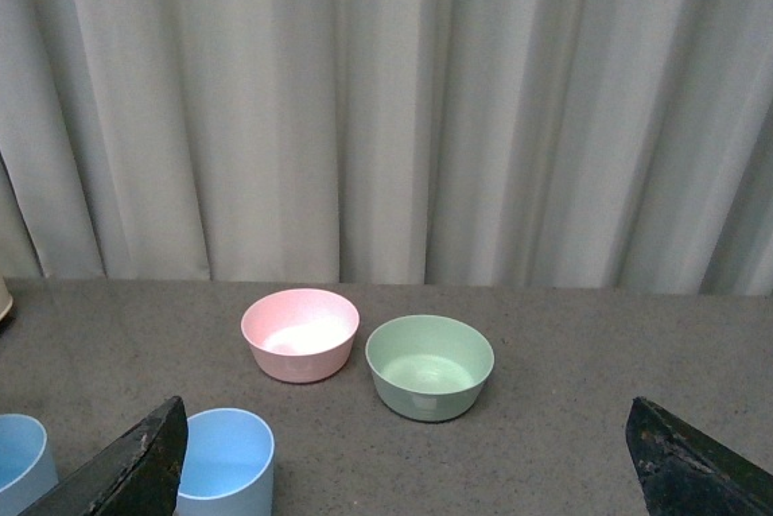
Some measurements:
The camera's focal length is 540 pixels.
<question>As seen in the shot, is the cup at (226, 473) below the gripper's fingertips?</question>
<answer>Yes</answer>
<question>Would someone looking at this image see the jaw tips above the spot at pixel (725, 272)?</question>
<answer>No</answer>
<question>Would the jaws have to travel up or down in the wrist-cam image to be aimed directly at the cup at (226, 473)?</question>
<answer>Down</answer>
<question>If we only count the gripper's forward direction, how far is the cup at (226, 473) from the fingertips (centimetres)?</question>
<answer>Approximately 20.6 cm</answer>
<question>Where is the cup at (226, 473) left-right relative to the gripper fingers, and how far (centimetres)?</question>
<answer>Left 10.4 cm</answer>
